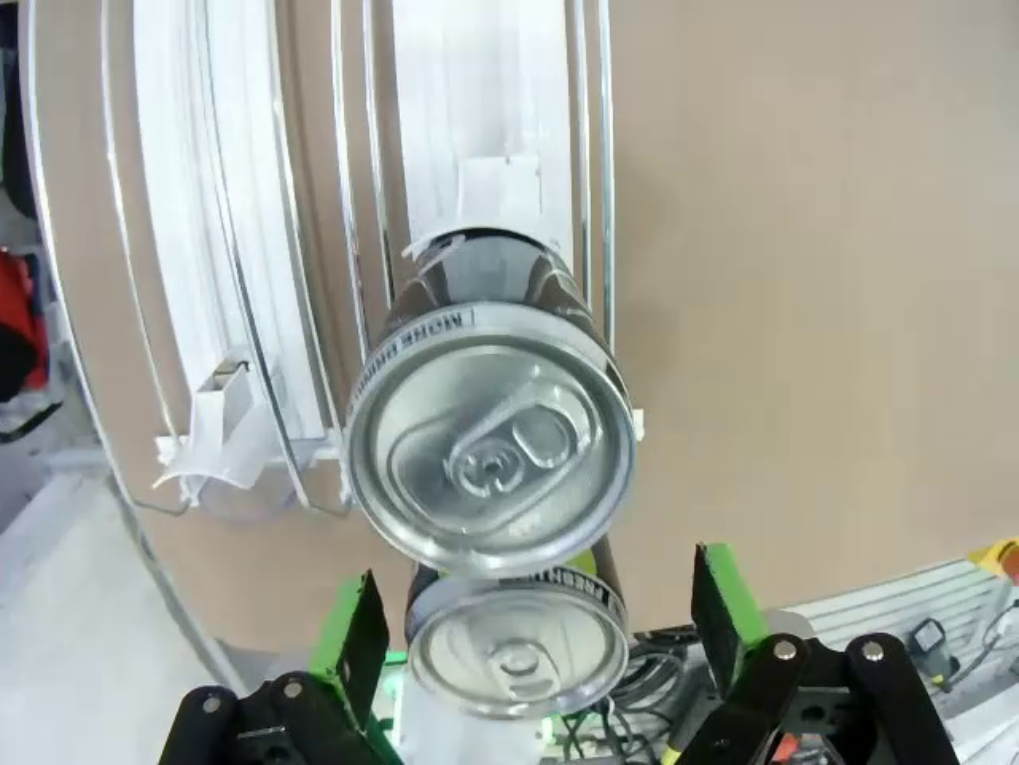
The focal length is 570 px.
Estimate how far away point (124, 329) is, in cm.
23.3
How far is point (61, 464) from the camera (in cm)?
128.7
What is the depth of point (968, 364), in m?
0.265
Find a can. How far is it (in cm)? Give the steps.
Pixel: (489, 453)
Edges: (371, 356), (632, 466)
Size in pixels = √((632 - 371)² + (466 - 356)²) = 283 px
True size ≈ 5.2 cm
Distance = focal length × true size / size in pixels = 570 × 5.2 / 283 = 10.5 cm
